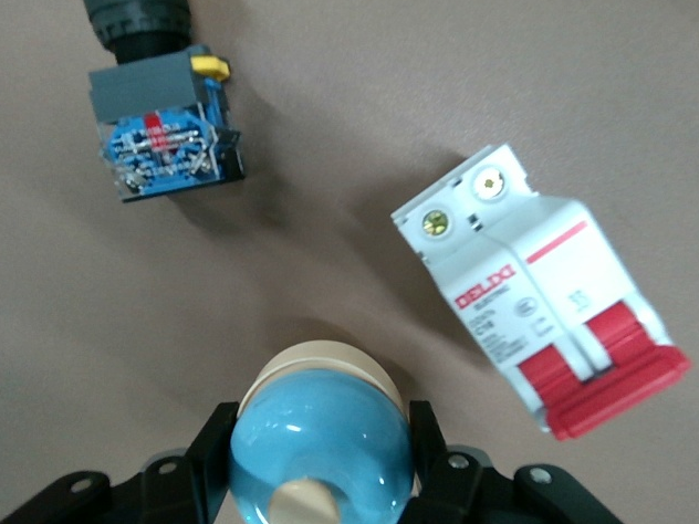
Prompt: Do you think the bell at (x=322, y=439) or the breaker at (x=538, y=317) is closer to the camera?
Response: I'd say the breaker.

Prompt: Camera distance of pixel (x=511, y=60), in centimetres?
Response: 14.2 cm or so.

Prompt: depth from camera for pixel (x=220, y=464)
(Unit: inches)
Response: Its depth is about 5.1 in.

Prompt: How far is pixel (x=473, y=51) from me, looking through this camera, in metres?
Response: The depth is 0.143 m.

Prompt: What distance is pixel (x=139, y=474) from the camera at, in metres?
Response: I'd estimate 0.115 m.

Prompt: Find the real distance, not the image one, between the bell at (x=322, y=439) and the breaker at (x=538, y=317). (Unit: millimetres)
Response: approx 73 mm

